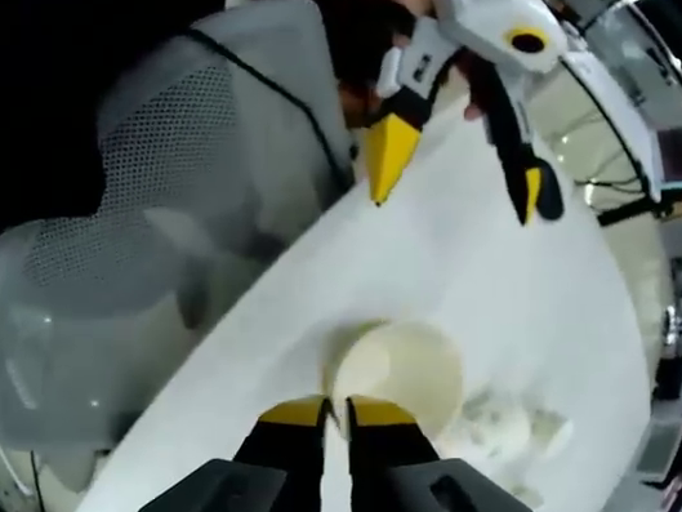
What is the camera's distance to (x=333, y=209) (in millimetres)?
248

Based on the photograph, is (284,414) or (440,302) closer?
(284,414)

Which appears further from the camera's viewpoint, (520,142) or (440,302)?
(440,302)

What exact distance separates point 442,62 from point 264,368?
248mm

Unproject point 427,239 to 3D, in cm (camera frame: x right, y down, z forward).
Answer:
(8.4, -1.7, 25.7)

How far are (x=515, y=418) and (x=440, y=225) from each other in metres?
0.204

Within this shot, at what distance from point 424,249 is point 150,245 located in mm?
244

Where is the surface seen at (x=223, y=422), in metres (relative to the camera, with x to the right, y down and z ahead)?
(-0.103, 0.145, 0.192)

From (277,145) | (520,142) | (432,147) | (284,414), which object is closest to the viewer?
(284,414)

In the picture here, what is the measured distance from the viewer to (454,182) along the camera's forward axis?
0.277 metres

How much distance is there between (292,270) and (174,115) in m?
0.154

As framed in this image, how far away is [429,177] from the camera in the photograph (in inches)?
10.72

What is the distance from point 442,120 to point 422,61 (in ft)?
0.726

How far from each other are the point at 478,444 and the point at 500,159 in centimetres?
24.0

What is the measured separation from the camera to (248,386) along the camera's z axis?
0.204 m

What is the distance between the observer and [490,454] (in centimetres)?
17.2

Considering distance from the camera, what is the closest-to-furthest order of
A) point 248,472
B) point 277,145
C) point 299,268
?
point 248,472 → point 277,145 → point 299,268

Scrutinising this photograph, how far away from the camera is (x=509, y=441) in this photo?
0.556ft

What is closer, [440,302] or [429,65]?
[429,65]

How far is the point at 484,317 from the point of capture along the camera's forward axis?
0.252m

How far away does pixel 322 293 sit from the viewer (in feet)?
0.755

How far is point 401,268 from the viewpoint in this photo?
24.6 centimetres

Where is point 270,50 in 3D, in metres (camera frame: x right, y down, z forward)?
(-0.045, -0.138, 0.141)
